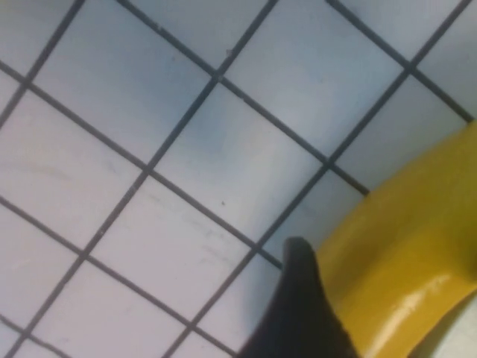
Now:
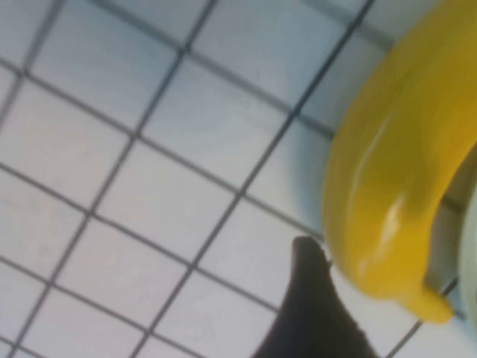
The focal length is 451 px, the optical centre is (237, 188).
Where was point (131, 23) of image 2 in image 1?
[97, 140]
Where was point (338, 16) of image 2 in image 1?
[310, 155]
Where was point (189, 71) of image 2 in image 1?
[153, 192]
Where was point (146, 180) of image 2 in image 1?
[95, 297]
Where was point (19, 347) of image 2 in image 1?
out of view
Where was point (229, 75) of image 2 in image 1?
[195, 201]
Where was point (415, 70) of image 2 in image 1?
[381, 238]
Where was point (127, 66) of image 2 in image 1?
[88, 181]
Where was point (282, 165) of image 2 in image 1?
[241, 294]
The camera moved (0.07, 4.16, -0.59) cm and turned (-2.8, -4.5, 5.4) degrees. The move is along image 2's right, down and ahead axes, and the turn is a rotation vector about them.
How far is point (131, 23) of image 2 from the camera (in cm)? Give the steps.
Match in image 1: (97, 140)
Lens distortion: small
Corrected for the turn = (97, 140) rotated by (2.8, 4.5, -5.4) degrees = (129, 130)
Parallax in y = 130 - 23 = 107 px
Pixels from centre = 130 - 188 = -58 px
Depth = (focal length * move down - pixels from centre * move ahead) / parallax = (451 * 4.16 - (-58) * (-0.59)) / 107 = (1876.16 - 34.22) / 107 = 1841.94 / 107 = 17.2 cm
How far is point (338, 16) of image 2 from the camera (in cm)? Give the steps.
Match in image 1: (310, 155)
Lens distortion: small
Corrected for the turn = (310, 155) rotated by (2.8, 4.5, -5.4) degrees = (343, 123)
Parallax in y = 123 - 16 = 107 px
Pixels from centre = 123 - 188 = -65 px
Depth = (focal length * move down - pixels from centre * move ahead) / parallax = (451 * 4.16 - (-65) * (-0.59)) / 107 = (1876.16 - 38.35) / 107 = 1837.81 / 107 = 17.2 cm
